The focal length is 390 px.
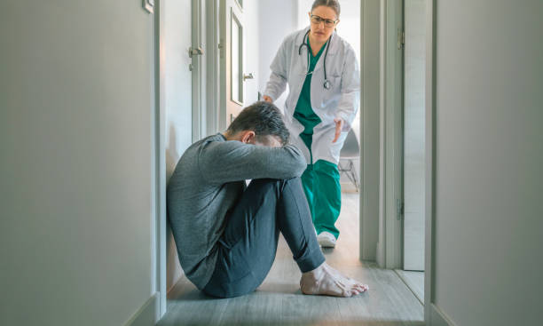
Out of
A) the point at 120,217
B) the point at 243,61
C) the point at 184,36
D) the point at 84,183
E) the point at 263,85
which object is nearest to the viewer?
the point at 84,183

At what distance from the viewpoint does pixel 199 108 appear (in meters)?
1.79

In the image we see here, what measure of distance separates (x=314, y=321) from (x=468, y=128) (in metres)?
0.71

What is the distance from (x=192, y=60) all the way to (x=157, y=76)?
659mm

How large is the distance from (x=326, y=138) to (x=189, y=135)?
81 cm

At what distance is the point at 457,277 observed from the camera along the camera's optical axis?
940mm

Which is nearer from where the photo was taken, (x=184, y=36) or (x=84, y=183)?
(x=84, y=183)

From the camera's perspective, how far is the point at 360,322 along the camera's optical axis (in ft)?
3.83

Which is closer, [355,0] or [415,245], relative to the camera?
[415,245]

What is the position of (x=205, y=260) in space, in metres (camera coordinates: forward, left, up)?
(1.29, 0.22, -0.32)

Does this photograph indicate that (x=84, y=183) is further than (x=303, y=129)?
No

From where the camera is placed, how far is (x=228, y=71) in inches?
84.7

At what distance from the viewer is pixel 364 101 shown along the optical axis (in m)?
1.86

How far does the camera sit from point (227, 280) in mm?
1303

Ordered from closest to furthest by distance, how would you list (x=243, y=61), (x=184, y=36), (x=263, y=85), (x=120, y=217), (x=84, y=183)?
(x=84, y=183)
(x=120, y=217)
(x=184, y=36)
(x=243, y=61)
(x=263, y=85)

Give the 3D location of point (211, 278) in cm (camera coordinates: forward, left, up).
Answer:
(130, 20, -39)

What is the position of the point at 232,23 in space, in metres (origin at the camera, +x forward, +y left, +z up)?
(2.48, 0.25, 0.89)

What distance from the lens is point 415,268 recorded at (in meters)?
1.70

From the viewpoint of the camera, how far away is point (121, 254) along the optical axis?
91cm

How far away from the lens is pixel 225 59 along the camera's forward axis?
209 cm

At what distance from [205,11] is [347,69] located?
806 mm

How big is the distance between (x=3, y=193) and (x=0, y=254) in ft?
0.27

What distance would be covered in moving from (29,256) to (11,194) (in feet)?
0.35
